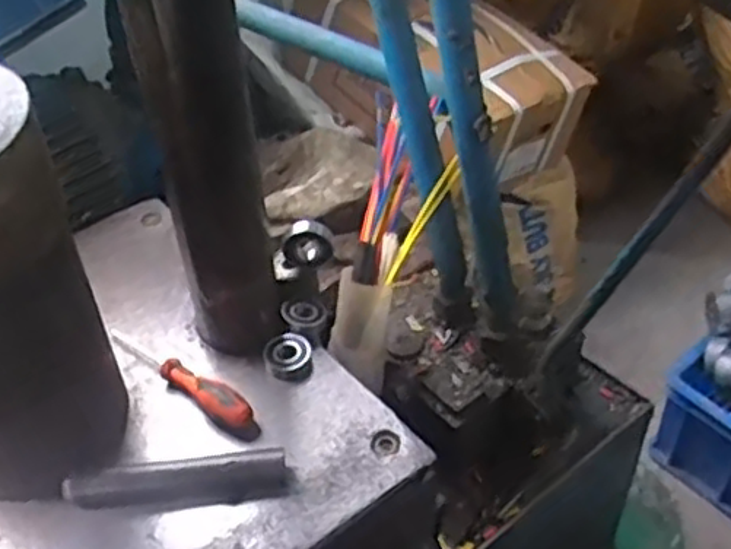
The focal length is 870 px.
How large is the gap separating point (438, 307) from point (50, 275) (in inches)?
14.78

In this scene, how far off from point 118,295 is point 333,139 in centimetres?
34.4

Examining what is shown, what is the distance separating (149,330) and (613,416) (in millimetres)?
447

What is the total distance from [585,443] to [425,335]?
18.2 centimetres

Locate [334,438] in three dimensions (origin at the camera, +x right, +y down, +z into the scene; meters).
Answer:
(-0.021, 0.112, 0.593)

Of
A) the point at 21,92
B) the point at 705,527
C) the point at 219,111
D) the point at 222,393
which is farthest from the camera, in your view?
the point at 705,527

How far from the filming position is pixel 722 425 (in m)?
0.976

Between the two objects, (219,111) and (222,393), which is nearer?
(219,111)

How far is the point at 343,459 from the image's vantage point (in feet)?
1.901

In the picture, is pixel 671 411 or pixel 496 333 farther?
pixel 671 411

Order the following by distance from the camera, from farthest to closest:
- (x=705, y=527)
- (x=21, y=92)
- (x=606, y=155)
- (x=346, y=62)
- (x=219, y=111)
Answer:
(x=606, y=155), (x=705, y=527), (x=346, y=62), (x=219, y=111), (x=21, y=92)

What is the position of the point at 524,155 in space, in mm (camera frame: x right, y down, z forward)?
(212, -159, 1162)

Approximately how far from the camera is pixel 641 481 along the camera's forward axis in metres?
1.069

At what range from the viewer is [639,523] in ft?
3.331

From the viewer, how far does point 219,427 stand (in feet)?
1.928

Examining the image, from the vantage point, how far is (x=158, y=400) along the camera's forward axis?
62.4 cm

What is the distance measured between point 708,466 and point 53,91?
0.870 m

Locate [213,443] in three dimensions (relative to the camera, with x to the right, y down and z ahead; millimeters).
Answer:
(-106, 117, 599)

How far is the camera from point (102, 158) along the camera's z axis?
0.890 meters

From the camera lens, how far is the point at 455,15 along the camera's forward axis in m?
0.560

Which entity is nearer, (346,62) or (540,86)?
(346,62)

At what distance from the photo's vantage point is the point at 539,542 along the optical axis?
924mm

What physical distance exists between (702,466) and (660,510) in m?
0.078
